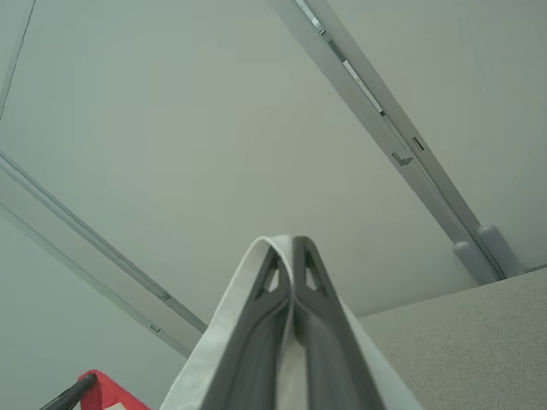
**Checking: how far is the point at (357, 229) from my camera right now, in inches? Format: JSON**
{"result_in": 29.2}

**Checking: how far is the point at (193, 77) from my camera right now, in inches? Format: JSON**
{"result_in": 26.3}

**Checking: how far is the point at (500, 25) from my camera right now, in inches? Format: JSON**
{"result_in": 18.8}

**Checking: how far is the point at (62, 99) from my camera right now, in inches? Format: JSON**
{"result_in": 31.3}

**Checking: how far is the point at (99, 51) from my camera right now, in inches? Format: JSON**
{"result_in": 27.6}

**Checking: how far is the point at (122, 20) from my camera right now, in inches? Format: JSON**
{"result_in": 25.6}

